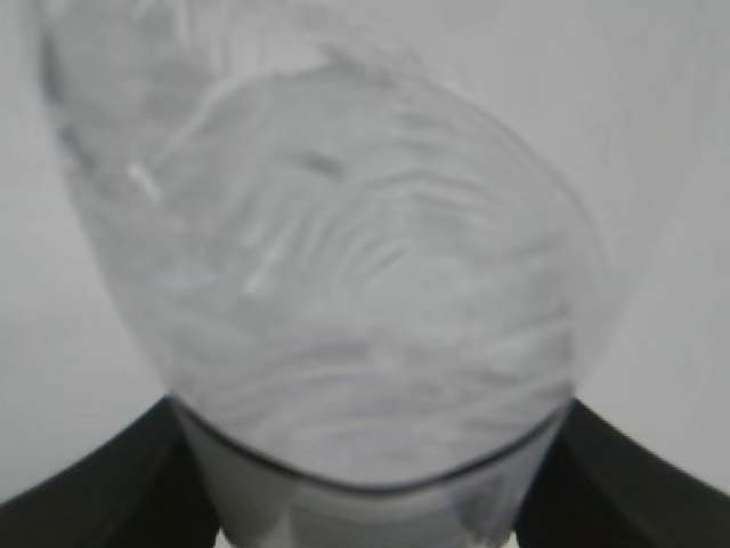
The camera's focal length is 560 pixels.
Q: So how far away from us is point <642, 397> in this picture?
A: Roughly 37.3 centimeters
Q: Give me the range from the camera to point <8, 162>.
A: Roughly 42.0 centimeters
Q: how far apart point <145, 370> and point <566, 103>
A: Roughly 32.0 centimeters
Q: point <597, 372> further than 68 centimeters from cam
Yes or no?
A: No
